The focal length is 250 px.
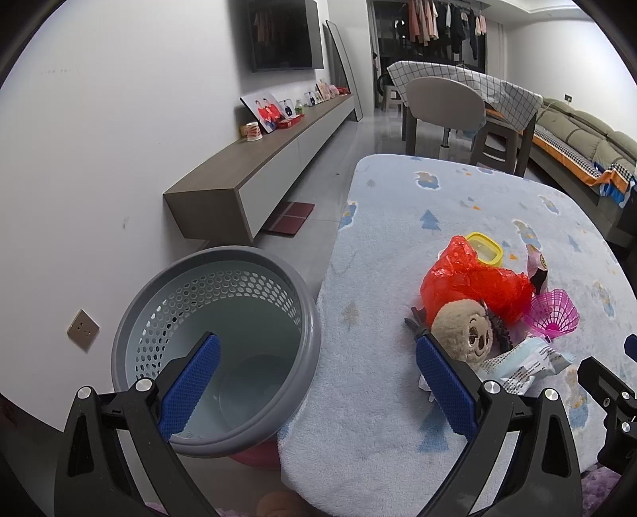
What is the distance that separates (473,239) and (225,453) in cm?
38.6

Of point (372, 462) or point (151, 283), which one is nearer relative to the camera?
point (372, 462)

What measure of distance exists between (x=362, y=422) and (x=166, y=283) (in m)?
0.308

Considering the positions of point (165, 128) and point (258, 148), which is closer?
point (165, 128)

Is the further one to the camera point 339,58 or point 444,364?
point 339,58

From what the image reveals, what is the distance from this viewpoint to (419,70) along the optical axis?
0.821m

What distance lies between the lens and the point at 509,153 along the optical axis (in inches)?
42.99

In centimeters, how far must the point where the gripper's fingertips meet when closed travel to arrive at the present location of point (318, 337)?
10.0

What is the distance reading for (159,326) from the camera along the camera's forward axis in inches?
11.78

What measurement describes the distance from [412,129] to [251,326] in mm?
1251

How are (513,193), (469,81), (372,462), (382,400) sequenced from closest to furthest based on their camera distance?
1. (372,462)
2. (382,400)
3. (513,193)
4. (469,81)

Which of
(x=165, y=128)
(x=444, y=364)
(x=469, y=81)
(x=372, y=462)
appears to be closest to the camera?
(x=444, y=364)

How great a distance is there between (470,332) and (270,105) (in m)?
1.372

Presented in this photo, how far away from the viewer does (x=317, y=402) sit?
0.189 m

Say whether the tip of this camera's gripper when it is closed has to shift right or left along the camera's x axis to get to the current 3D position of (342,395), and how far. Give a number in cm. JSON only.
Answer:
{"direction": "right", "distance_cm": 2.0}

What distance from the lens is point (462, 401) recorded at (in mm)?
64

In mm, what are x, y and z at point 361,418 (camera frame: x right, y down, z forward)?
(36, 128, 175)

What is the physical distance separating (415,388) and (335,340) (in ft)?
0.298

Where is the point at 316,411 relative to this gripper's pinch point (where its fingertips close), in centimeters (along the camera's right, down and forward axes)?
(-0.2, 8.9, 5.3)

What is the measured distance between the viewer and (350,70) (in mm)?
2431

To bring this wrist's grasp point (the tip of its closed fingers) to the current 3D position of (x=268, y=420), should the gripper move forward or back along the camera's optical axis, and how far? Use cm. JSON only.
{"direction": "forward", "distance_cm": 3.3}

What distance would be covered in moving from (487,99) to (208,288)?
1.241m

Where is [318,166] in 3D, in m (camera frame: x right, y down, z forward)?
(-0.003, -0.699, 1.615)

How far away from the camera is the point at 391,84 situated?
3.135 m

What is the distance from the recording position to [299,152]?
1.066 m

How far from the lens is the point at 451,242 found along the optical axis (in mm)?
234

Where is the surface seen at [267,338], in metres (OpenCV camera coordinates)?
(-0.091, 0.127, 0.411)
